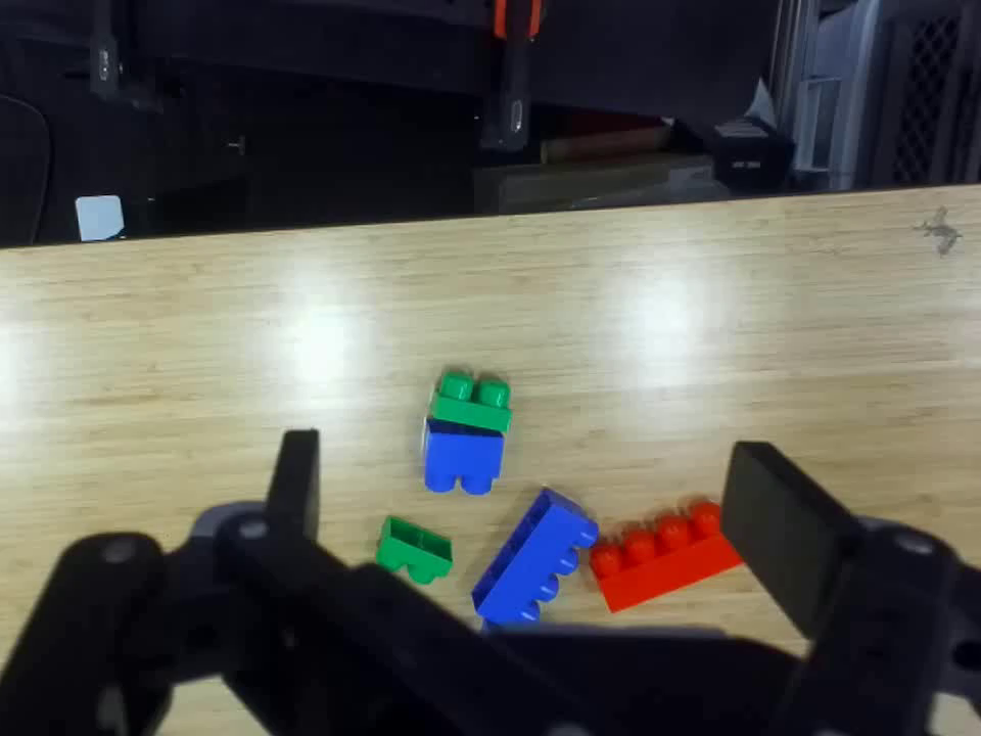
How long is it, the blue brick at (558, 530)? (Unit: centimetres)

Looks like 13.6 cm.

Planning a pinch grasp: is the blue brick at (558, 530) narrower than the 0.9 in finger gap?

No

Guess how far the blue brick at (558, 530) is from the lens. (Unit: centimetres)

Looks like 64.7 cm.

